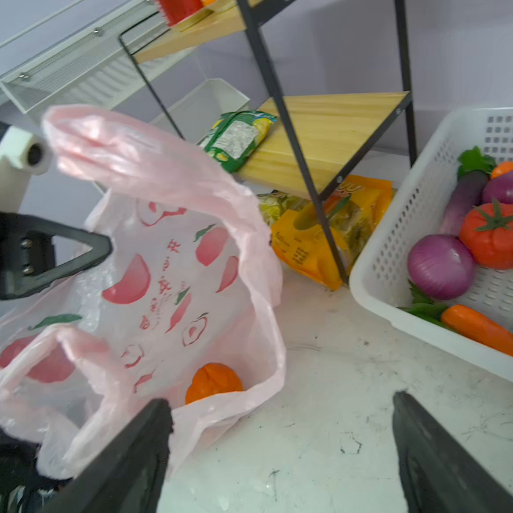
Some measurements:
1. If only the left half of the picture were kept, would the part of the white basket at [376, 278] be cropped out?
yes
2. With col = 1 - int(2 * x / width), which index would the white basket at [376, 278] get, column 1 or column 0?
column 0
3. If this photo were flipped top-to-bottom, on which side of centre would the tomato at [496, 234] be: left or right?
right
